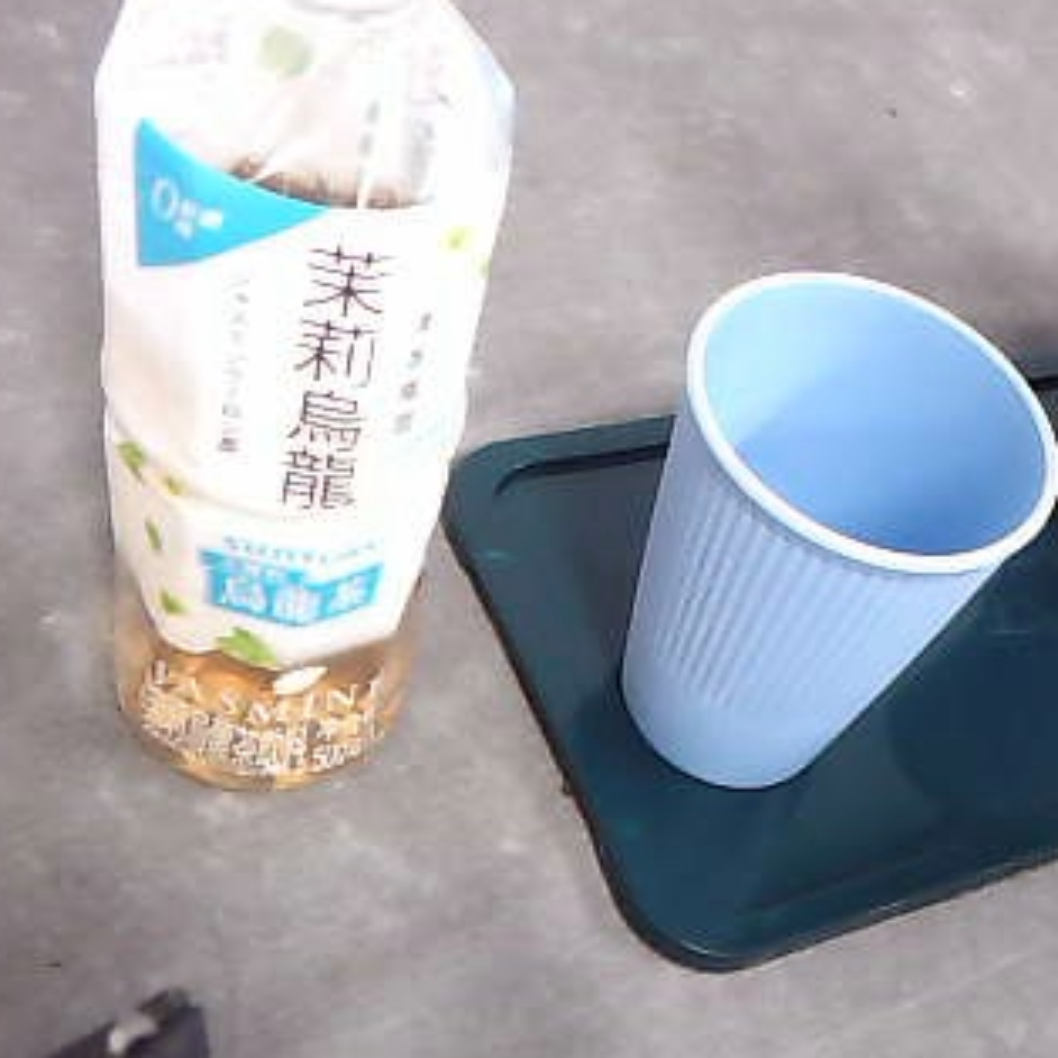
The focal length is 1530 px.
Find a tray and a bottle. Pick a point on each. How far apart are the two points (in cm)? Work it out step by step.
Tray: pixel (1056, 722), depth: about 44.1 cm
Bottle: pixel (298, 102), depth: about 22.5 cm
Gap across the image: about 18.6 cm
Depth gap = 44.1 - 22.5 = 21.6 cm
Straight-line distance = sqrt(gap across the image^2 + depth gap^2) = sqrt(18.6^2 + 21.6^2) = 28.5 cm
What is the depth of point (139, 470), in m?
0.281
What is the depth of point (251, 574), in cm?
29.1
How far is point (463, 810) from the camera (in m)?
0.373
